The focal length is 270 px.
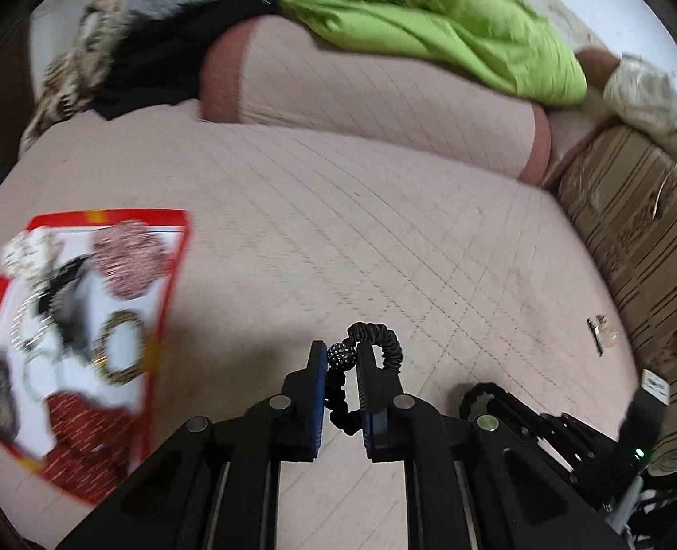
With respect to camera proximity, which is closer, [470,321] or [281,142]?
[470,321]

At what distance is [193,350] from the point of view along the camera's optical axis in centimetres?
18.4

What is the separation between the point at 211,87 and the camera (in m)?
0.381

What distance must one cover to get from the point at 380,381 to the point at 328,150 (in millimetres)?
376

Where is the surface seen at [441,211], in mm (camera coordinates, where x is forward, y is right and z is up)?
(350, 142, 88)

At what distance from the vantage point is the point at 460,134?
452 mm

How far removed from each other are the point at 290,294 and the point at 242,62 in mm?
429

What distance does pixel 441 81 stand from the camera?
39.2 cm

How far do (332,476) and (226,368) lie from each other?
111 mm

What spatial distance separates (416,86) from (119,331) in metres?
0.554

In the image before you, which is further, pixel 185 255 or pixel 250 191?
pixel 250 191

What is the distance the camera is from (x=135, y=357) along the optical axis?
6.31 inches

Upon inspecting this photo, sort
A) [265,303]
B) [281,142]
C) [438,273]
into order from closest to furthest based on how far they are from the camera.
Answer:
1. [265,303]
2. [438,273]
3. [281,142]

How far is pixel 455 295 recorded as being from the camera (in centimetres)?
27.1

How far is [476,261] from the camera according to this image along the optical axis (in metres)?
0.309

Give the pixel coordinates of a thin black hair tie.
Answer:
[386, 339]

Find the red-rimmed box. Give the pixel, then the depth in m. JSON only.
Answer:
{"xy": [166, 292], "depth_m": 0.188}

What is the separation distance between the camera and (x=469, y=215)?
36.3 cm

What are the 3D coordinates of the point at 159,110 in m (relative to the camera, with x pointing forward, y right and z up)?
(0.381, -0.356, 0.327)
